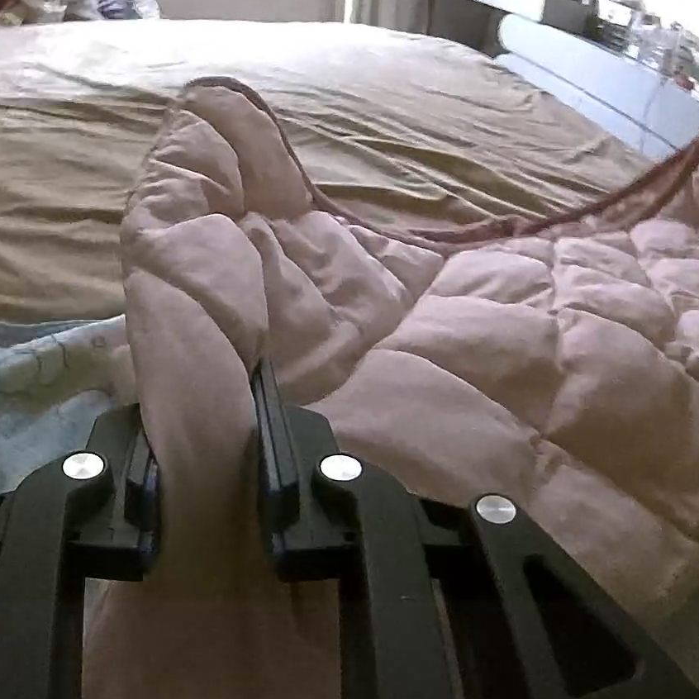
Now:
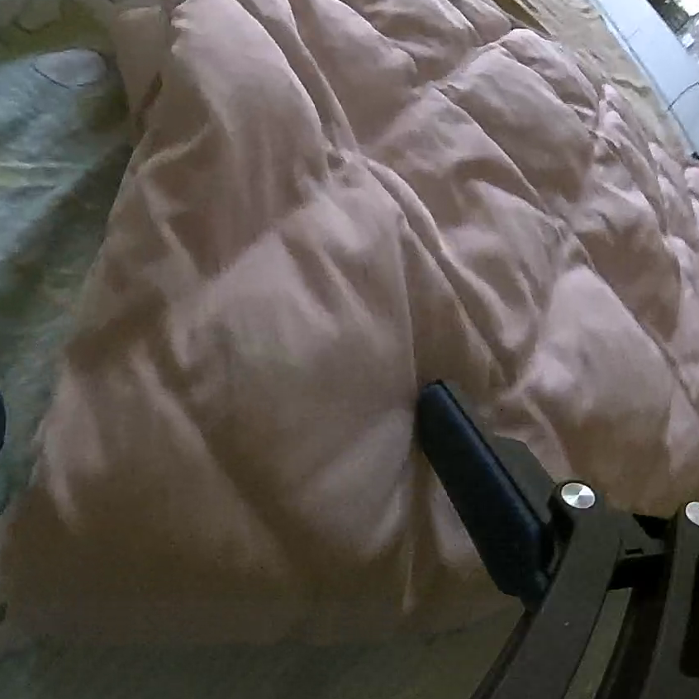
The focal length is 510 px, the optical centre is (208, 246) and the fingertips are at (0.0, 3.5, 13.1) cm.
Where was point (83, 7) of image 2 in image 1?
[80, 356]
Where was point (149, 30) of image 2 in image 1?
[129, 364]
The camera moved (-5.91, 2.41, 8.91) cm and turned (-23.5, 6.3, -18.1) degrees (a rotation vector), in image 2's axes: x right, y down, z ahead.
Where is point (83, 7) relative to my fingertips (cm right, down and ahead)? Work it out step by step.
Same point in image 1: (80, 356)
Lens distortion: too large to triangulate
Depth by eye ≈ 22.6 cm
Right of the camera ≈ -6.1 cm
Down from the camera ≈ -11.8 cm
Offset = (right, down, depth) - fingertips = (-6.1, -11.8, 22.6) - (0.0, 3.5, 13.1) = (-6.1, -15.3, 9.5) cm
Between the fingers? no
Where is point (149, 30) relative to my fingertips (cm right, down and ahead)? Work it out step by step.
Same point in image 1: (129, 364)
Lens distortion: too large to triangulate
Depth by eye ≈ 19.7 cm
Right of the camera ≈ -2.4 cm
Down from the camera ≈ -9.0 cm
Offset = (right, down, depth) - fingertips = (-2.4, -9.0, 19.7) - (0.0, 3.5, 13.1) = (-2.4, -12.5, 6.6) cm
Between the fingers? no
